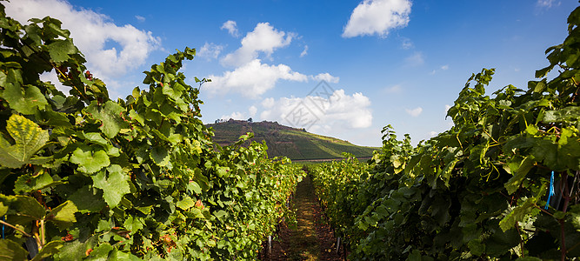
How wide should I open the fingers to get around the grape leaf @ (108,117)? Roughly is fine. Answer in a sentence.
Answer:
The true width of the grape leaf @ (108,117) is 11 cm.
